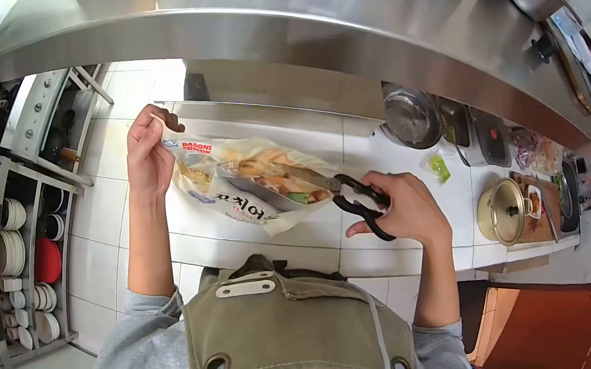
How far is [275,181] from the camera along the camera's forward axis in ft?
1.20

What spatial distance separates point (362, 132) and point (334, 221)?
0.22 meters

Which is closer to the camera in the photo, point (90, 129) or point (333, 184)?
point (333, 184)

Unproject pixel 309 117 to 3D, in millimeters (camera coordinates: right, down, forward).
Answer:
(34, -155, 597)

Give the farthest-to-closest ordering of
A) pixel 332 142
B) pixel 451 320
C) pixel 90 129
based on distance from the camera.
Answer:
pixel 90 129 → pixel 332 142 → pixel 451 320

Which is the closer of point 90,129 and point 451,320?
point 451,320

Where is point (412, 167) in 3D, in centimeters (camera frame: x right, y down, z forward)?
(28.2, -4.0, 58.8)

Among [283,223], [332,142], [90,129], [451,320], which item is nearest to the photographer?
[451,320]

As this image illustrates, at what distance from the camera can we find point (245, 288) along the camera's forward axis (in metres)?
0.26

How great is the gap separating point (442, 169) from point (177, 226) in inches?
24.93

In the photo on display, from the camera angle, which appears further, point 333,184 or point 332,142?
point 332,142

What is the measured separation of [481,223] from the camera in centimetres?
56.9

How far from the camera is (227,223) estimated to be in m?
0.49

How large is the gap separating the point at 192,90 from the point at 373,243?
0.58m

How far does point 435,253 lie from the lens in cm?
30.2

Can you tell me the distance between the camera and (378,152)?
57.9 centimetres

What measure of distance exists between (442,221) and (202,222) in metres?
0.42

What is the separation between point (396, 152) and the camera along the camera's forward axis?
1.912 feet

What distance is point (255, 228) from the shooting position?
1.634 ft

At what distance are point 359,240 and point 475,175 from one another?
0.41 m

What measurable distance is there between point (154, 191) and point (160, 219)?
0.05 metres

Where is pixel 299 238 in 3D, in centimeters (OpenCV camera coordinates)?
(0.8, 10.5, 50.8)

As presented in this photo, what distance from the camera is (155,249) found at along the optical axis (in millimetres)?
317
